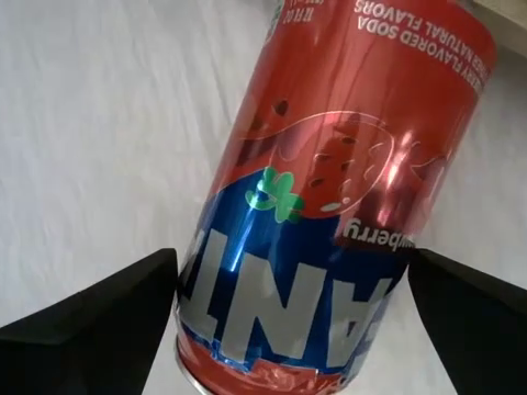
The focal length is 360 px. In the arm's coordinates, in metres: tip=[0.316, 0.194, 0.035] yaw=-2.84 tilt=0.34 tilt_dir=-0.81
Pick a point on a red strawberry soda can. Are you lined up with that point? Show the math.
Red strawberry soda can: pixel (343, 188)
Where the gripper would land: (289, 262)
Error right in the image ≈ 0.015 m
Error up in the image ≈ 0.024 m
Image right, in the arm's axes = (cos(yaw), sin(yaw)) = (cos(-2.84), sin(-2.84)) = (-0.955, -0.297)
Image up, in the arm's axes = (-sin(yaw), cos(yaw)) = (0.297, -0.955)
Move = error right * image right + error up * image up = 0.015 * (-0.955, -0.297) + 0.024 * (0.297, -0.955) = (-0.007, -0.027) m
Target = tip + move = (0.316, 0.194) + (-0.007, -0.027) = (0.309, 0.167) m
Length of the move = sqrt((-0.007)^2 + (-0.027)^2) = 0.028 m
Lined up (within 0.02 m)? 0.028 >= 0.02, so no
